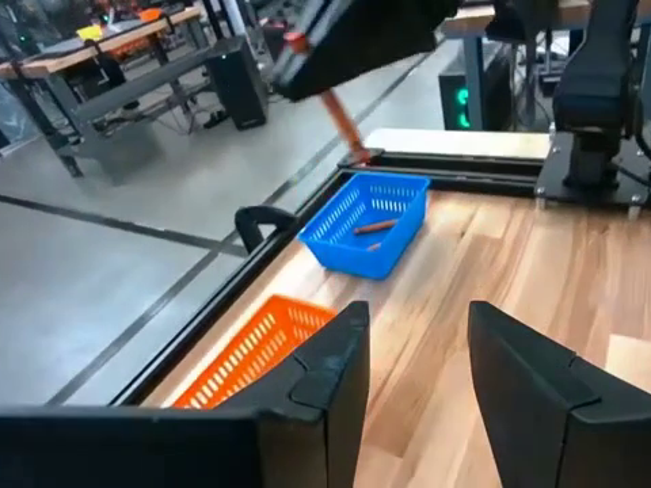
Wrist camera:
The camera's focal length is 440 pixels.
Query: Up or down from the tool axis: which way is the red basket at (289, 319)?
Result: down
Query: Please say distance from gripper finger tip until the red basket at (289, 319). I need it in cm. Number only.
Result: 36.3
